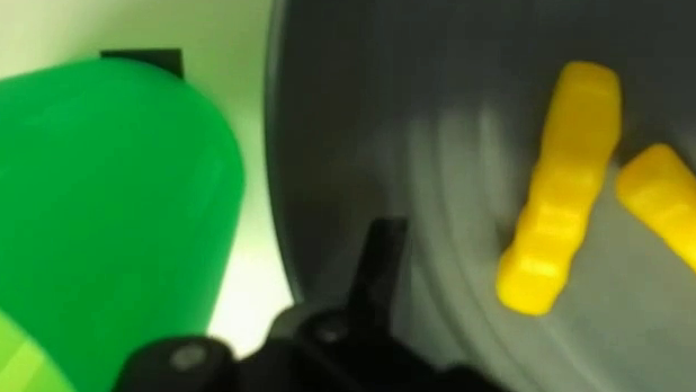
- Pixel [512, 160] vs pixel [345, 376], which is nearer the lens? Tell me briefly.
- Pixel [345, 376] is closer to the camera.
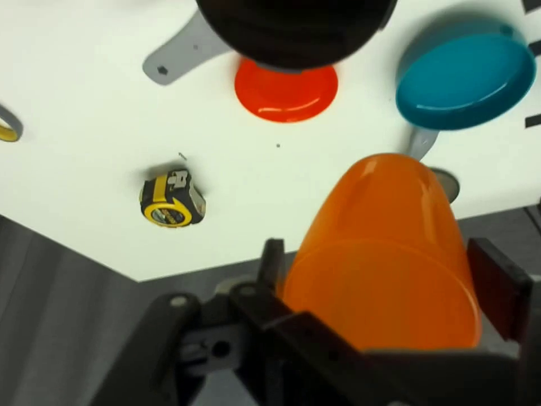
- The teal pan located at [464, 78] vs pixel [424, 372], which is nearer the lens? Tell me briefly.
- Pixel [424, 372] is closer to the camera.
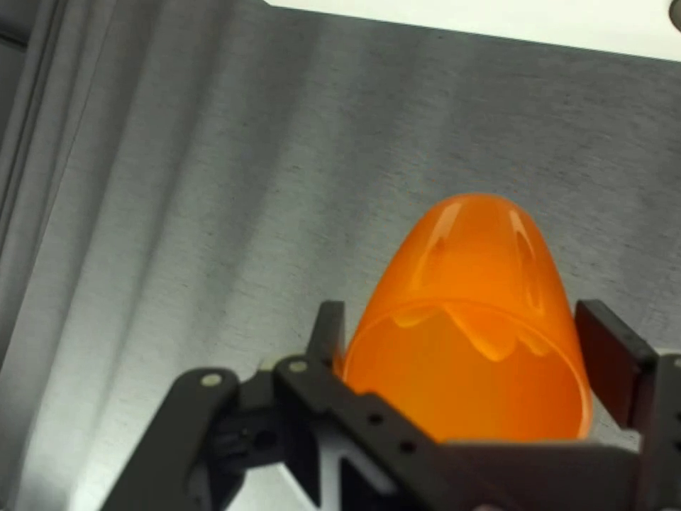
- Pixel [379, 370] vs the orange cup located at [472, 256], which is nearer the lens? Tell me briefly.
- The orange cup located at [472, 256] is closer to the camera.
